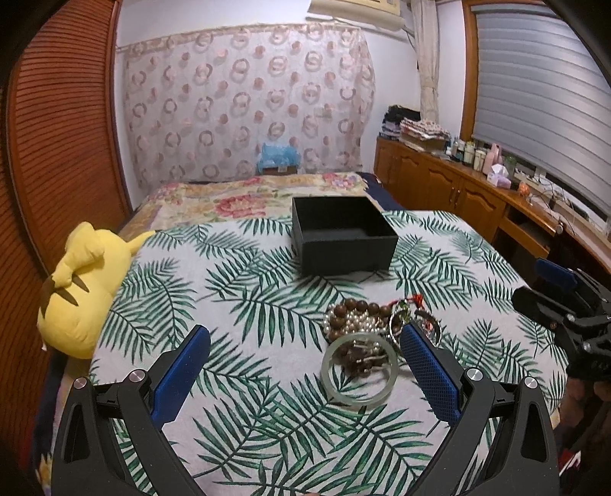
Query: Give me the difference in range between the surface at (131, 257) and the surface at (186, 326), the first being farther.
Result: Relative to the surface at (186, 326), the surface at (131, 257) is further back by 34.1 centimeters.
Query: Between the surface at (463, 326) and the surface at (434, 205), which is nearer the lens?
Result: Comparing how far the surface at (434, 205) and the surface at (463, 326) are from the camera, the nearer is the surface at (463, 326).
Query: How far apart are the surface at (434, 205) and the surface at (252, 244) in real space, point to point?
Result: The distance of the surface at (434, 205) from the surface at (252, 244) is about 156.7 centimeters.
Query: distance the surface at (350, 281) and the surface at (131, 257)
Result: Measured point to point, the surface at (350, 281) and the surface at (131, 257) are 65.1 centimeters apart.
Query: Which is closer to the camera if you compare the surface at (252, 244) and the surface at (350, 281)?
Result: Between the surface at (350, 281) and the surface at (252, 244), the nearer to the camera turns out to be the surface at (350, 281).
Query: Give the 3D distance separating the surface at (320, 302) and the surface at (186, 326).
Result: The segment joining the surface at (320, 302) and the surface at (186, 326) has a length of 15.9 centimeters.
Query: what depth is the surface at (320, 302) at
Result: The surface at (320, 302) lies at roughly 27.4 centimeters from the camera.
